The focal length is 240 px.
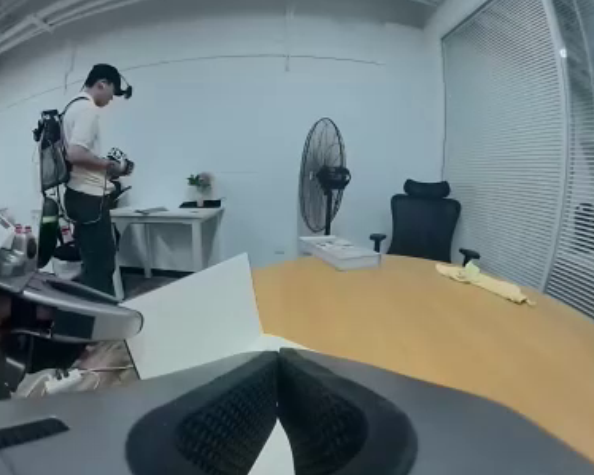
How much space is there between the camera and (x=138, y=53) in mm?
1719

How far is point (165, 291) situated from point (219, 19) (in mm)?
2653

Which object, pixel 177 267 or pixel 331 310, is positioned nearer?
pixel 331 310

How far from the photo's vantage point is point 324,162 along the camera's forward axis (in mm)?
1709

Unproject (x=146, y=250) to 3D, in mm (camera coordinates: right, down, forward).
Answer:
(-1500, 136, 2144)

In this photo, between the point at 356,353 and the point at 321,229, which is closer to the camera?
the point at 356,353

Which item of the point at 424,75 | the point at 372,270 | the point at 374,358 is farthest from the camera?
the point at 424,75

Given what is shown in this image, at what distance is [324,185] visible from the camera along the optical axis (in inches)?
63.66

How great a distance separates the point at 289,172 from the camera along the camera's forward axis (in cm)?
204.7

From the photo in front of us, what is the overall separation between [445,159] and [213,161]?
2007 millimetres

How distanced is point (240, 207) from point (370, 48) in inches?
75.49

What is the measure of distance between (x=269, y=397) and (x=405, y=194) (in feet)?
6.358

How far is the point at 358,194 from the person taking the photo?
6.805 feet

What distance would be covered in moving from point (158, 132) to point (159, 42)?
0.951 meters

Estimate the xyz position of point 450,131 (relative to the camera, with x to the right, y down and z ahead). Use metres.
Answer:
(1.264, -0.857, 1.692)

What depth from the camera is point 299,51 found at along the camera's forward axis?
71.76 inches

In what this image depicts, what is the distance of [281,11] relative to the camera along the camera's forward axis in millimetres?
1725

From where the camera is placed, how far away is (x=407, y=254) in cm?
166.3

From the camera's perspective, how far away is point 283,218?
2135mm

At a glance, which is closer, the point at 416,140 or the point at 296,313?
the point at 296,313

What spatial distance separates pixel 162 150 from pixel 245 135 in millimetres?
801

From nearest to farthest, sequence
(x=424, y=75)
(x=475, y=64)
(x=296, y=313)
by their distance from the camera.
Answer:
1. (x=296, y=313)
2. (x=475, y=64)
3. (x=424, y=75)

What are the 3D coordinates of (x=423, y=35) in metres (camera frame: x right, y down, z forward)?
(1.265, -1.946, 1.772)
